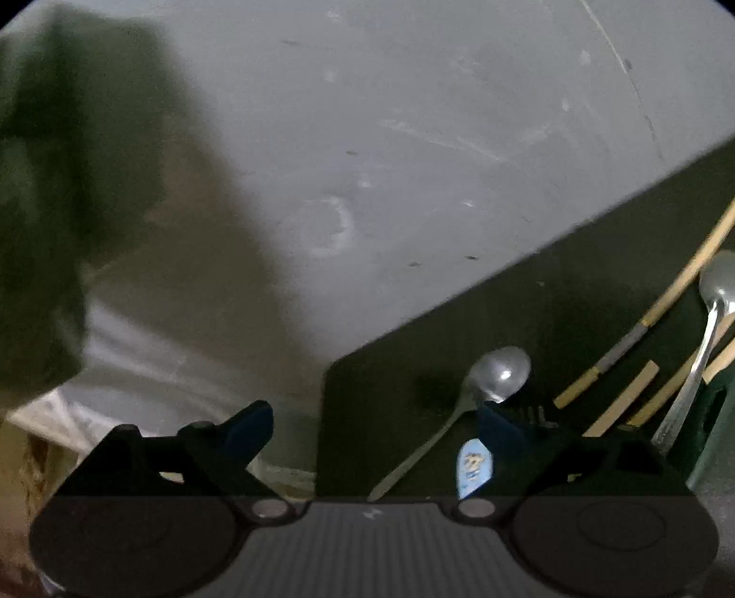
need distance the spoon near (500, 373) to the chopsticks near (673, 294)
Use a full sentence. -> The direct distance between the spoon near (500, 373) and the chopsticks near (673, 294) works out to 11.7 cm.
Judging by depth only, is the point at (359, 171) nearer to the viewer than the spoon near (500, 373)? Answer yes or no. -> yes
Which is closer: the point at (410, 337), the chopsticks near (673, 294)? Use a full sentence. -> For the point at (410, 337) versus the chopsticks near (673, 294), closer to the camera is the chopsticks near (673, 294).
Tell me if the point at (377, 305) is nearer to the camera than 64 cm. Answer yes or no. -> yes
